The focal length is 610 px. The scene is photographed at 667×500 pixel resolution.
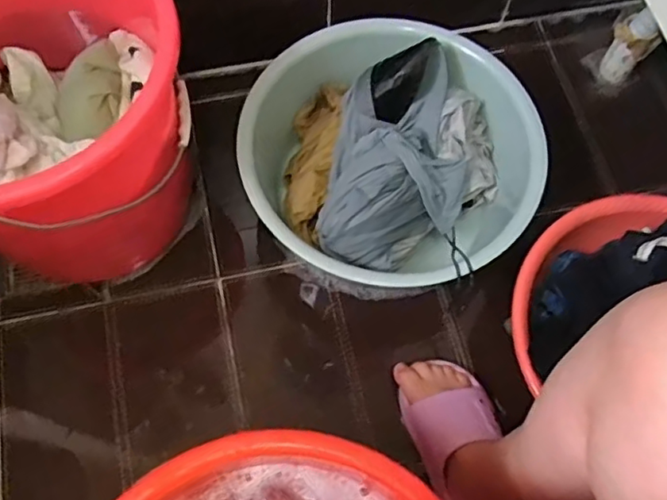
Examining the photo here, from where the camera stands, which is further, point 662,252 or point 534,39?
point 534,39

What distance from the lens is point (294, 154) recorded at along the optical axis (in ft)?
2.84

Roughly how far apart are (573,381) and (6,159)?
0.60m

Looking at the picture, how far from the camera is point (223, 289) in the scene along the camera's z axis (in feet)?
2.77

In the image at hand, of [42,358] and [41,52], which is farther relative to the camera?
[42,358]

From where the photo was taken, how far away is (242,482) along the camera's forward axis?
0.52 m

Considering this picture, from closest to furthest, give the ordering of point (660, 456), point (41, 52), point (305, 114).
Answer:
1. point (660, 456)
2. point (41, 52)
3. point (305, 114)

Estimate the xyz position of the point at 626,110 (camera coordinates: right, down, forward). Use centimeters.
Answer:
(49.9, -23.6, 103.6)

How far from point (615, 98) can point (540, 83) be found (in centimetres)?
12.6

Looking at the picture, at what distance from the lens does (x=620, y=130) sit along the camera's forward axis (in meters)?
1.08

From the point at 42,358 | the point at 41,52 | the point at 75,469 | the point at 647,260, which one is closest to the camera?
the point at 647,260

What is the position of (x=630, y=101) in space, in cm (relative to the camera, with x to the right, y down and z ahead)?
(49.7, -24.8, 102.3)

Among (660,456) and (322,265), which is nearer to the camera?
(660,456)

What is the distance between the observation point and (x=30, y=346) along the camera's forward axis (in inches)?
62.13

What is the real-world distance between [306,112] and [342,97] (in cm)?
6.7

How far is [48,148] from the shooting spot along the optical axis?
0.68m

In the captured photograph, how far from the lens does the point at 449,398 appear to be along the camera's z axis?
71.9 cm

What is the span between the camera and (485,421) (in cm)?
71.3

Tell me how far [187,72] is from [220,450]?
0.69 metres

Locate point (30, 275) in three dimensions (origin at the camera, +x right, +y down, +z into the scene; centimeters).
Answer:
(-42.1, 3.6, 84.5)

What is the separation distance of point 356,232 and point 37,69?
0.42 metres

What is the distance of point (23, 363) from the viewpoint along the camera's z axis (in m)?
1.56

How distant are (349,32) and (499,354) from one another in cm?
52.0
